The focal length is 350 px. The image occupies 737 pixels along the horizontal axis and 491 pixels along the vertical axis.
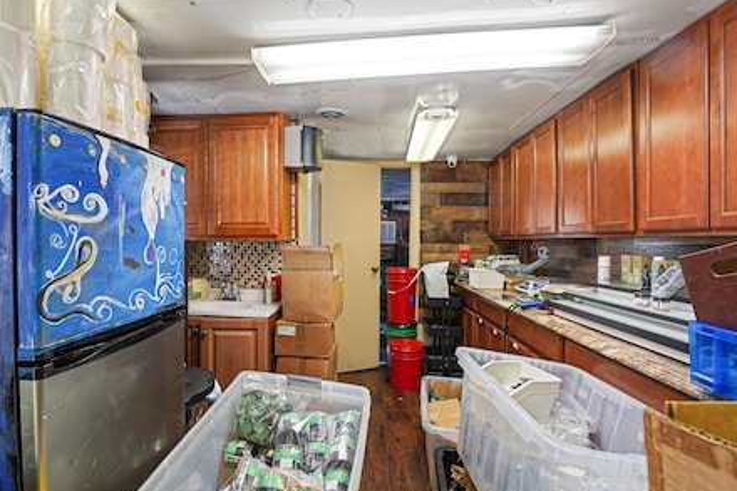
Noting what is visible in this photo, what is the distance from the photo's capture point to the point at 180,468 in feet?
2.82

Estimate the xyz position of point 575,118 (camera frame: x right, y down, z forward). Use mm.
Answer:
(1417, -887, 2557)

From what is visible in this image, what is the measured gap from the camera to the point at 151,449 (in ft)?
3.42

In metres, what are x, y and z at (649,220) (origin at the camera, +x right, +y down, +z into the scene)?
(1.45, -0.13, 1.95)

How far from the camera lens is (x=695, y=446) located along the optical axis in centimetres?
41

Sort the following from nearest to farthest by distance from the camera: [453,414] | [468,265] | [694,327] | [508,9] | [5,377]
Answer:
[5,377] → [694,327] → [508,9] → [453,414] → [468,265]

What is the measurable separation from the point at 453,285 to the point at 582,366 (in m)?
2.21

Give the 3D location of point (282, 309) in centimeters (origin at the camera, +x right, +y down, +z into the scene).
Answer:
(-70, 50, 277)

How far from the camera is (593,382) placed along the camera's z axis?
1.22 m

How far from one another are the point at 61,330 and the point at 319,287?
191cm

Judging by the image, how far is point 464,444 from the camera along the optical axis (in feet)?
4.18

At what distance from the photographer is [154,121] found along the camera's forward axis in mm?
2670

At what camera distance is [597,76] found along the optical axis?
2.20 meters

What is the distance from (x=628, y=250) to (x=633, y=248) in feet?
0.20

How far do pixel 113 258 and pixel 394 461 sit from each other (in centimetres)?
209

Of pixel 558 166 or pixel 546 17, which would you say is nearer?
pixel 546 17

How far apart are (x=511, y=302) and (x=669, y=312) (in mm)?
942

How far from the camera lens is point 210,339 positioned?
2.46 metres

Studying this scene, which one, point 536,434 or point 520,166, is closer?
point 536,434

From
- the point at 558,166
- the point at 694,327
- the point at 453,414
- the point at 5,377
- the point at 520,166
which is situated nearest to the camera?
the point at 5,377

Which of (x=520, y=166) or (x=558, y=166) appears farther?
(x=520, y=166)

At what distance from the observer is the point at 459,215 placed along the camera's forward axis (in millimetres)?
4286

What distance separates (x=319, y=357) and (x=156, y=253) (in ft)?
5.75
